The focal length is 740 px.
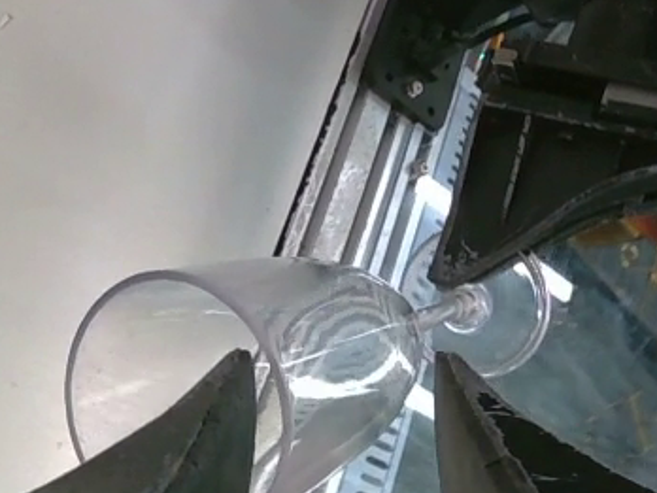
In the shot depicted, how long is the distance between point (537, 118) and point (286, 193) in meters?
0.185

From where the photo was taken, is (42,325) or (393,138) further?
(393,138)

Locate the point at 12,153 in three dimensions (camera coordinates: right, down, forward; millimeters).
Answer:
(-150, -44, 356)

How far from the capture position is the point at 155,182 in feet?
1.301

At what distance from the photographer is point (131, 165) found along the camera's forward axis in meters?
0.390

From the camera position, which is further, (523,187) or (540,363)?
(540,363)

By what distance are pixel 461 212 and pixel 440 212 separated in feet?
0.673

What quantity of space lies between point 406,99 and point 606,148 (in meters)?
0.233

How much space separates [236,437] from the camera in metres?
0.112

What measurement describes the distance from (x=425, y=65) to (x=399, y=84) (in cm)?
2.9

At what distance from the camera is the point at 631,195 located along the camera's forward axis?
287mm

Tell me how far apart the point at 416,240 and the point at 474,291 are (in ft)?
0.550

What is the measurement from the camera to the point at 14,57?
36.4 centimetres

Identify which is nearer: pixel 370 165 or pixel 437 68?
pixel 370 165

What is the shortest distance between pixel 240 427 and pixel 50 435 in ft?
0.866

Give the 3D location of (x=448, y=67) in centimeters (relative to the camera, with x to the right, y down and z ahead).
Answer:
(8.7, -12.9, 53.2)

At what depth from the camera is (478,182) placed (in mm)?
310

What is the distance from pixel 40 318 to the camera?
351 millimetres

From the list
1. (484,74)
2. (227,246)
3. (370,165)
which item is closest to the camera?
(484,74)

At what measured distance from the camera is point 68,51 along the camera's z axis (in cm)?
38.0

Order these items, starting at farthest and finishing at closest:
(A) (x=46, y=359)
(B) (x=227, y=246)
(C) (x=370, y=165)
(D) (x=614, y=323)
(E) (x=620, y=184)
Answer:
1. (D) (x=614, y=323)
2. (C) (x=370, y=165)
3. (B) (x=227, y=246)
4. (A) (x=46, y=359)
5. (E) (x=620, y=184)

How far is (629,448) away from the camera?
1.991 feet

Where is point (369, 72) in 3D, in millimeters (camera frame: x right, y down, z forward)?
(27, -114, 488)
